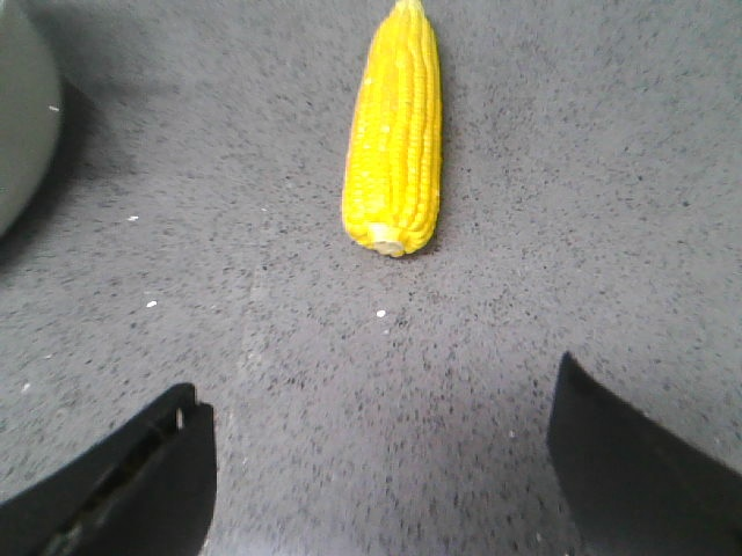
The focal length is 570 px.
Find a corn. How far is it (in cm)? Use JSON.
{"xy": [394, 132], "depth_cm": 30.0}
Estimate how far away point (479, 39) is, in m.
0.39
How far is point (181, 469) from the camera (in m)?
0.10
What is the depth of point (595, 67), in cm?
36.6
